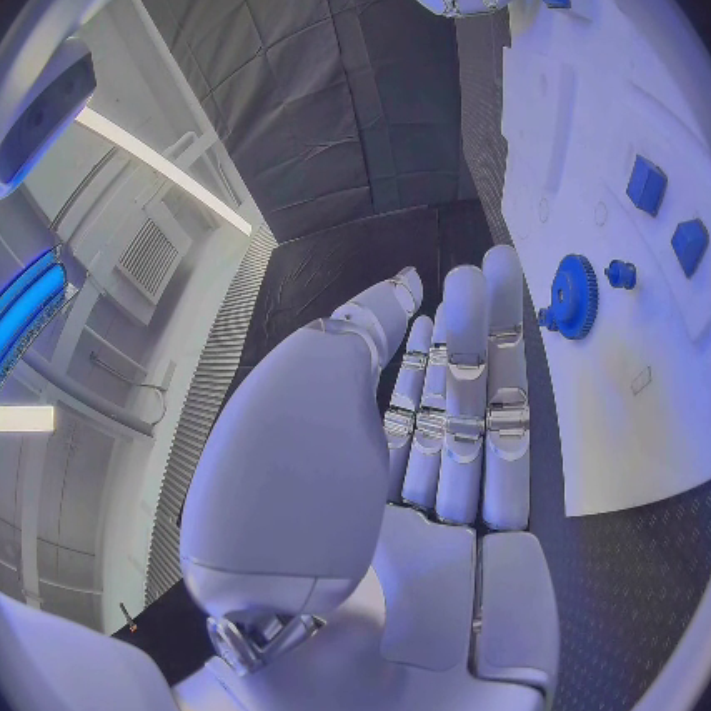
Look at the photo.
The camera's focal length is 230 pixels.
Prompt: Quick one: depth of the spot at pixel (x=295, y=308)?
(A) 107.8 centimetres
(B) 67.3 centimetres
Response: (A) 107.8 centimetres

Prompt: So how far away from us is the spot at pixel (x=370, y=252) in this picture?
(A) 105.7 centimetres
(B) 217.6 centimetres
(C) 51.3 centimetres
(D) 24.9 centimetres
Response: (A) 105.7 centimetres

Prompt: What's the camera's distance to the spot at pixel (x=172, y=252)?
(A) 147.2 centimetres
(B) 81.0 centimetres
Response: (A) 147.2 centimetres

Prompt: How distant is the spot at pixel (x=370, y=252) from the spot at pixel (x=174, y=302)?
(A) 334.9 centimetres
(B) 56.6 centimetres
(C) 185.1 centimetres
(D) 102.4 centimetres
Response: (C) 185.1 centimetres

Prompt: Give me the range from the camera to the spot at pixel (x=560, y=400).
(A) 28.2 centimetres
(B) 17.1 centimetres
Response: (B) 17.1 centimetres

